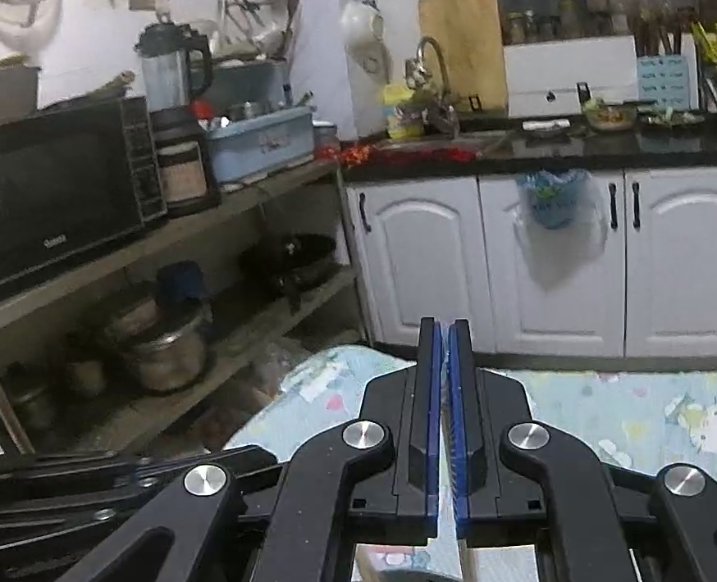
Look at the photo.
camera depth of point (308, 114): 144 cm
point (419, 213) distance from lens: 148 cm
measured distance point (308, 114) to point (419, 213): 45 cm
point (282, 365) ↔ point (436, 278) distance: 55 cm
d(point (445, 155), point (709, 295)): 86 cm
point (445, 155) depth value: 139 cm
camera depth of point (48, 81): 103 cm
